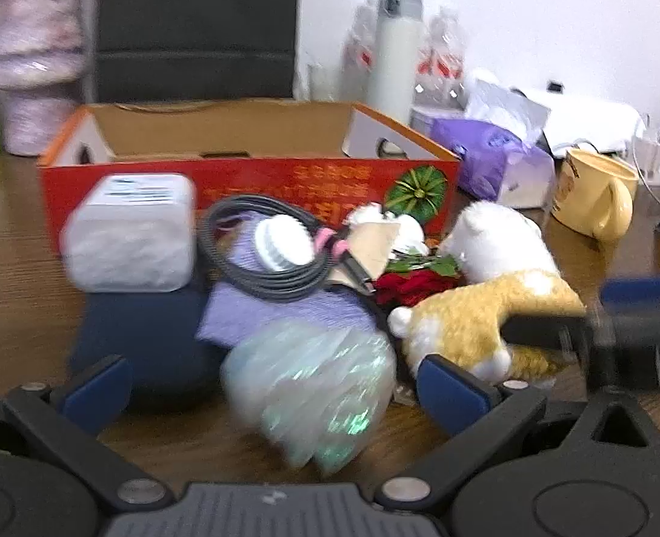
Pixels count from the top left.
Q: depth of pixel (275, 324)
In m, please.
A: 0.177 meters.
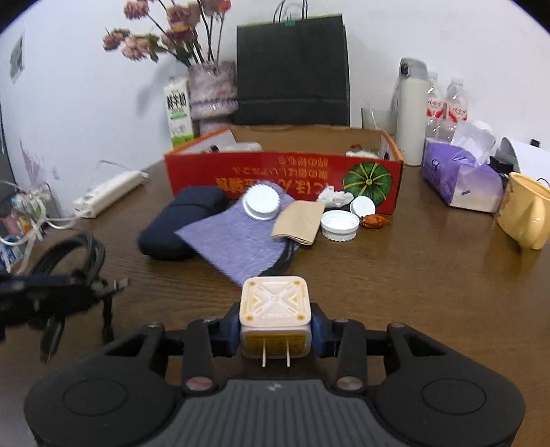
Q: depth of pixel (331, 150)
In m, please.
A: 0.466 meters.
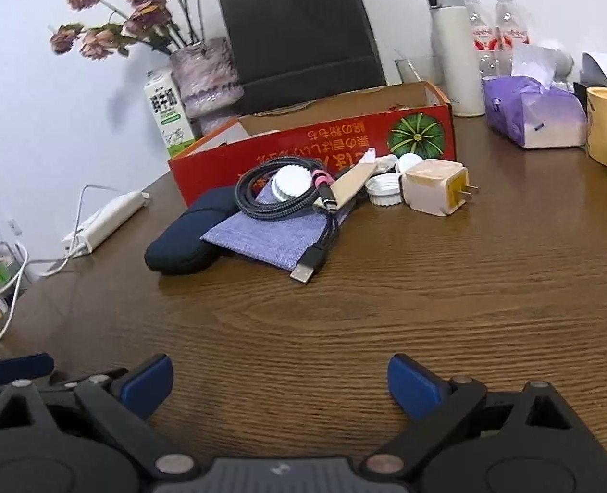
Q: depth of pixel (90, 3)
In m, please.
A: 0.489 meters.
